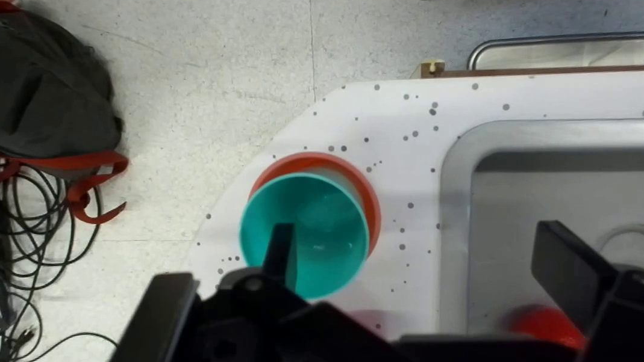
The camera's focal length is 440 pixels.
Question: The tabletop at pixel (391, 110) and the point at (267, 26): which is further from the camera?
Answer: the point at (267, 26)

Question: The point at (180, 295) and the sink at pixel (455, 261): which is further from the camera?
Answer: the sink at pixel (455, 261)

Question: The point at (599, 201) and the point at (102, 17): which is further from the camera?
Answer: the point at (102, 17)

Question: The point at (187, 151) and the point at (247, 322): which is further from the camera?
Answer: the point at (187, 151)

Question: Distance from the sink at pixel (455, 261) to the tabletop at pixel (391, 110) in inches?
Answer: 3.3 inches

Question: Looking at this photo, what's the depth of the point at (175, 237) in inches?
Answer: 34.6 inches

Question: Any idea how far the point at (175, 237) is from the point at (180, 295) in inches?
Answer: 32.4 inches

